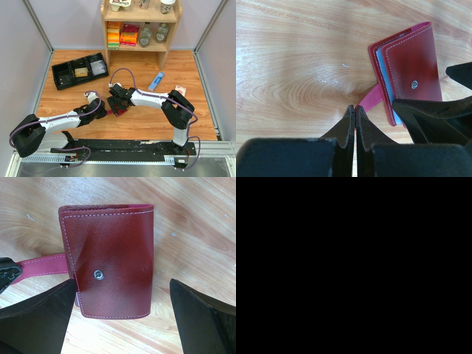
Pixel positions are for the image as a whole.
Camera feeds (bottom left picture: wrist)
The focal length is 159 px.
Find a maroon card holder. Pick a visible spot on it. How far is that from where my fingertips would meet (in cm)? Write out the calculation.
Where the fingertips would meet: pixel (116, 283), depth ≈ 14.9 cm
Maroon card holder: pixel (110, 258), depth ≈ 12.6 cm
Ahead = object depth − fingertip depth = 12.6 − 14.9 = -2.3 cm
Right of the fingertips ≈ -0.4 cm
Down from the fingertips ≈ -2.3 cm
Total distance = √(ahead² + right² + down²) = √((-2.3)² + (-0.4)² + (-2.3)²) = 3.3 cm
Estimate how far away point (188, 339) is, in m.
0.106
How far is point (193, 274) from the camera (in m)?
0.155
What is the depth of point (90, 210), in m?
0.113
